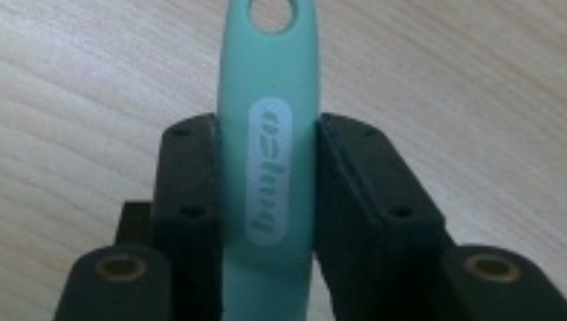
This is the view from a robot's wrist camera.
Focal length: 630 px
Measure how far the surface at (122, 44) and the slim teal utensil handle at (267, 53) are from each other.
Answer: Estimated: 3.3 inches.
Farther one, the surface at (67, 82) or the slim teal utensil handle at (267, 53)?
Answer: It's the surface at (67, 82).
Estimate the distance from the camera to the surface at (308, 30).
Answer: Estimated at 4.0 inches.
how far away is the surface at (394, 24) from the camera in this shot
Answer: Looks like 7.2 inches.
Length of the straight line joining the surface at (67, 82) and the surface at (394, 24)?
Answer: 3.7 inches or so.
